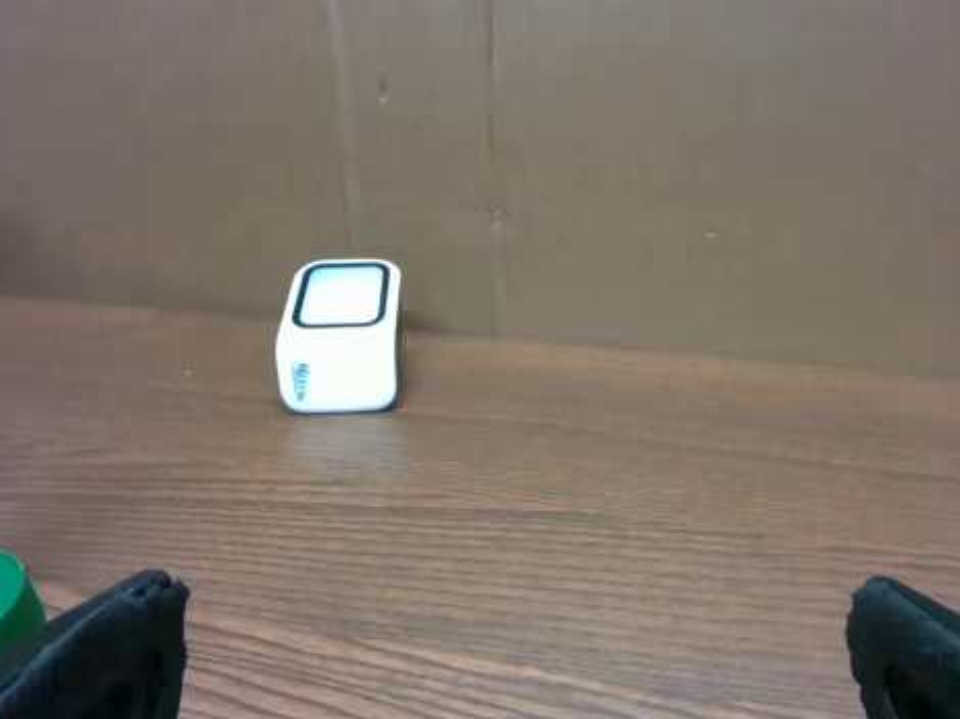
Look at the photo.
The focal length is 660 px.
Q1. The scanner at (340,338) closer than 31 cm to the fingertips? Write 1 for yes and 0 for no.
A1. 0

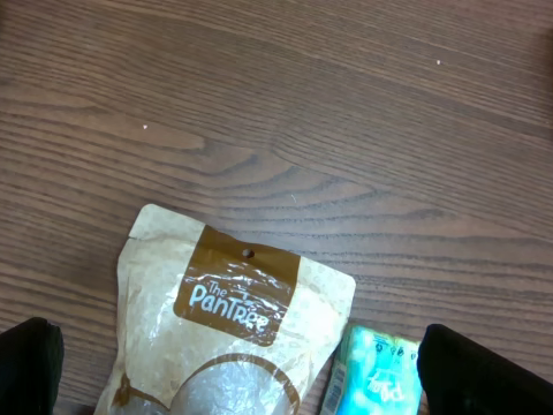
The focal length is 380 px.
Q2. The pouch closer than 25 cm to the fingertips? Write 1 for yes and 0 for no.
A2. 1

